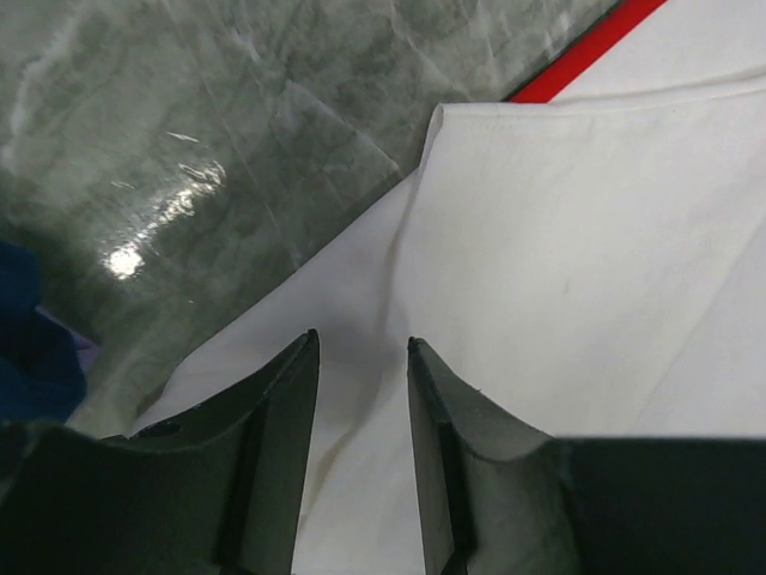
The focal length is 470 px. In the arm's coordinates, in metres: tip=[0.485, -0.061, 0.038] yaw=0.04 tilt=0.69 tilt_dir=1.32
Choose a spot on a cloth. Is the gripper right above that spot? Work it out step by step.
Cloth: at (41, 371)
Going straight down, the gripper lands at: (352, 326)
Error right in the picture ≈ -0.083 m
Error up in the picture ≈ 0.005 m (measured in the arm's xy plane; from this camera angle, the point appears below the landing spot)
Picture right, in the arm's axes = (cos(yaw), sin(yaw)) = (cos(0.04), sin(0.04)) = (0.999, 0.040)
Picture up, in the arm's axes = (-sin(yaw), cos(yaw)) = (-0.040, 0.999)
Move = error right × picture right + error up × picture up = -0.083 × (0.999, 0.040) + 0.005 × (-0.040, 0.999) = (-0.083, 0.002) m
Goal = tip + move = (0.485, -0.061) + (-0.083, 0.002) = (0.402, -0.059) m
Length of the move = √((-0.083)² + 0.002²) = 0.083 m
Lined up (within 0.02 m)? 0.083 ≥ 0.02, so no
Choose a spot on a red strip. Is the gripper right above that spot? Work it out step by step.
Red strip: at (589, 53)
Going straight down, the gripper lands at: (352, 326)
Error right in the picture ≈ 0.078 m
Error up in the picture ≈ 0.094 m
Picture right, in the arm's axes = (cos(yaw), sin(yaw)) = (cos(0.04), sin(0.04)) = (0.999, 0.040)
Picture up, in the arm's axes = (-sin(yaw), cos(yaw)) = (-0.040, 0.999)
Move = error right × picture right + error up × picture up = 0.078 × (0.999, 0.040) + 0.094 × (-0.040, 0.999) = (0.074, 0.097) m
Goal = tip + move = (0.485, -0.061) + (0.074, 0.097) = (0.559, 0.036) m
Length of the move = √(0.074² + 0.097²) = 0.122 m
Lined up (within 0.02 m)? 0.122 ≥ 0.02, so no
